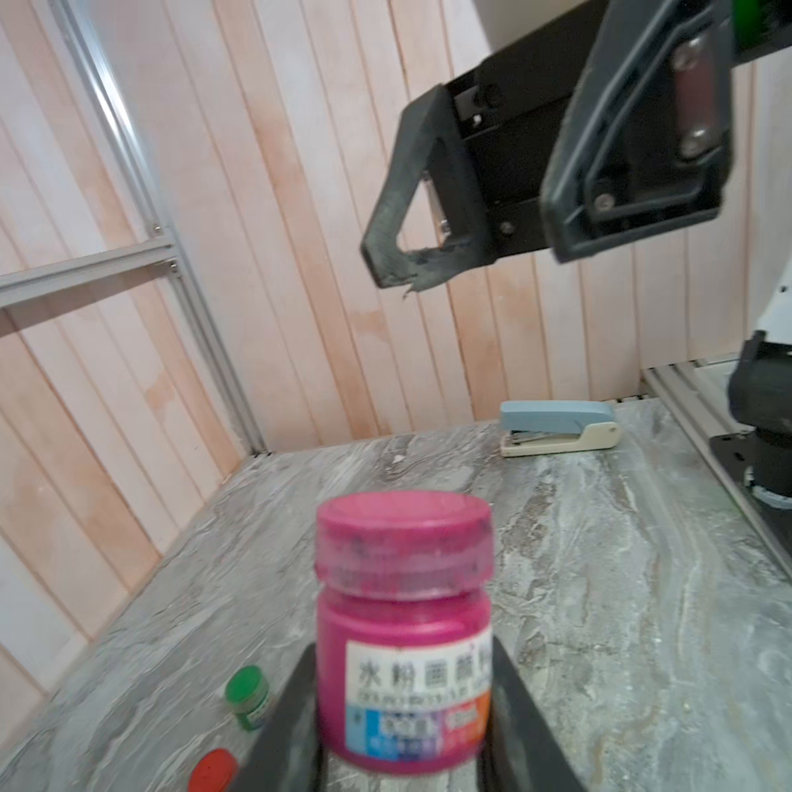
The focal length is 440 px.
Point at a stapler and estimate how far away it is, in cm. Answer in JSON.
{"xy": [551, 427], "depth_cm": 55.5}
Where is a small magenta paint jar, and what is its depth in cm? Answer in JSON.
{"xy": [396, 724], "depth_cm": 6.6}
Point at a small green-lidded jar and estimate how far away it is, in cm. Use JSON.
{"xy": [247, 691], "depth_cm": 36.8}
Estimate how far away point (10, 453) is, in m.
0.49
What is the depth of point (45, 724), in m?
0.44
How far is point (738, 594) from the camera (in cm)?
35.7
